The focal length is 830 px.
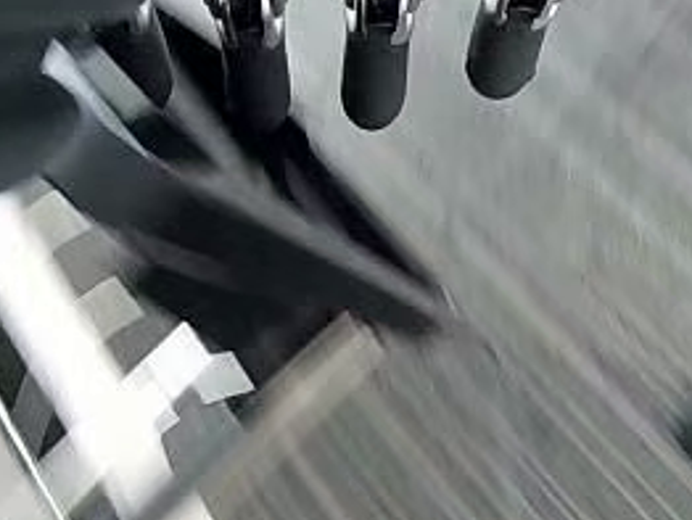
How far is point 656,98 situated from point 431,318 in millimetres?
543

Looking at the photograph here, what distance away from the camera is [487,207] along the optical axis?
72.4 cm

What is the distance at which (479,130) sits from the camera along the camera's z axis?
2.418 feet

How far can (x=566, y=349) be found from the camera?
2.242 ft

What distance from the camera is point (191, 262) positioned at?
186 millimetres

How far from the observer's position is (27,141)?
0.064m

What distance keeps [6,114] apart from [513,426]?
2.176 feet

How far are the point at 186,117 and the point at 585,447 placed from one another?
547mm

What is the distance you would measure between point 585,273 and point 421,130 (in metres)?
0.192

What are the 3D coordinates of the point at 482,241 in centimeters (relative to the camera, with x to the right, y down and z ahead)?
(11.6, -1.5, 72.1)

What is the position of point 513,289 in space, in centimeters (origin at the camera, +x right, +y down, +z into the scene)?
(14.0, 2.5, 70.6)

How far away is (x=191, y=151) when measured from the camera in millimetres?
184

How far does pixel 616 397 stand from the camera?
0.666 meters

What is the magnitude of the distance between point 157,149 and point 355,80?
48 mm

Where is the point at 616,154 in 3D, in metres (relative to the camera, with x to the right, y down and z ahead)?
(0.222, -0.087, 0.694)

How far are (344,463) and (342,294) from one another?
0.555 m

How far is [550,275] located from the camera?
0.697 metres

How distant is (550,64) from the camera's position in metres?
0.724
